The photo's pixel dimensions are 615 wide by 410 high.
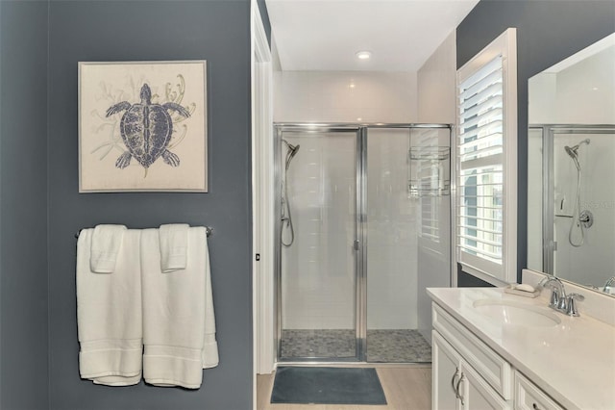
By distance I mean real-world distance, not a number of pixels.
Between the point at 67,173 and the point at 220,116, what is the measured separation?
0.78 m

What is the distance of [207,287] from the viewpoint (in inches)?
65.2

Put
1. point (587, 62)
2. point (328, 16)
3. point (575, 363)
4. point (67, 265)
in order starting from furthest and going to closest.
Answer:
point (328, 16)
point (67, 265)
point (587, 62)
point (575, 363)

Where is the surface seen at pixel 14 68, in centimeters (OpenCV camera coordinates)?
(-123, -57, 150)

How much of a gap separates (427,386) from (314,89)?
2.76 meters

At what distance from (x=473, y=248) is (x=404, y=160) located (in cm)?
101

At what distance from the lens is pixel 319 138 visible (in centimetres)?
308

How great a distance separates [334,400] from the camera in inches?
92.6

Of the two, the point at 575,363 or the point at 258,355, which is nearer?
the point at 575,363

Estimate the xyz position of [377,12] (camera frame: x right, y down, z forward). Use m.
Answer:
(0.48, -1.32, 2.47)

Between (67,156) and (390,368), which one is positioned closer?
(67,156)

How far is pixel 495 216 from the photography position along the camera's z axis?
6.85 feet

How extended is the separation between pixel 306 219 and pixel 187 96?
5.49ft

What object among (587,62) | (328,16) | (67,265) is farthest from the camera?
(328,16)

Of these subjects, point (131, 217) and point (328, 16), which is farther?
point (328, 16)

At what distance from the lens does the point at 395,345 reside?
3045 mm

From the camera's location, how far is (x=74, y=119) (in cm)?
172

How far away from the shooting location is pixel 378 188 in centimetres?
310

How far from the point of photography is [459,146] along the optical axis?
2613 mm

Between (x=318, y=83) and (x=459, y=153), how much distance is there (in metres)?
1.62

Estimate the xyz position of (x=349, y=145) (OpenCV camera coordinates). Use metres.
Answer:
(0.36, -0.51, 3.07)

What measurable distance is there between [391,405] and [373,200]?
1.54m

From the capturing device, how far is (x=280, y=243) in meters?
3.01
